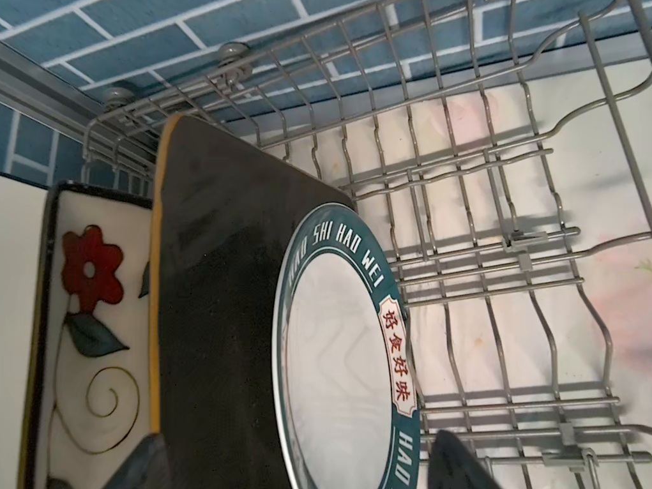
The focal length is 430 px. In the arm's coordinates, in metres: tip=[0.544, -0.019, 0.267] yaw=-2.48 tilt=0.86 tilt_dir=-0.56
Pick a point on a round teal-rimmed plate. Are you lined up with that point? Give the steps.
Round teal-rimmed plate: at (342, 354)
Going straight down, the gripper lands at: (423, 375)
Offset right in the picture ≈ -0.035 m
Offset up in the picture ≈ 0.015 m
Picture right, in the arm's axes = (cos(yaw), sin(yaw)) = (cos(-2.48), sin(-2.48)) = (-0.789, -0.614)
Picture up, in the arm's axes = (-sin(yaw), cos(yaw)) = (0.614, -0.789)
Move = offset right × picture right + offset up × picture up = -0.035 × (-0.789, -0.614) + 0.015 × (0.614, -0.789) = (0.037, 0.010) m
Goal = tip + move = (0.544, -0.019) + (0.037, 0.010) = (0.581, -0.009) m
Distance to move = √(0.037² + 0.010²) = 0.038 m
Lined up (within 0.02 m)? 0.038 ≥ 0.02, so no
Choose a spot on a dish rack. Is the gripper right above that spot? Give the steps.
Dish rack: at (321, 94)
Going straight down, the gripper lands at: (423, 375)
Offset right in the picture ≈ -0.069 m
Offset up in the picture ≈ 0.229 m
Picture right, in the arm's axes = (cos(yaw), sin(yaw)) = (cos(-2.48), sin(-2.48)) = (-0.789, -0.614)
Picture up, in the arm's axes = (-sin(yaw), cos(yaw)) = (0.614, -0.789)
Move = offset right × picture right + offset up × picture up = -0.069 × (-0.789, -0.614) + 0.229 × (0.614, -0.789) = (0.195, -0.138) m
Goal = tip + move = (0.544, -0.019) + (0.195, -0.138) = (0.739, -0.157) m
Distance to move = √(0.195² + (-0.138)²) = 0.239 m
Lined up (within 0.02 m)? 0.239 ≥ 0.02, so no
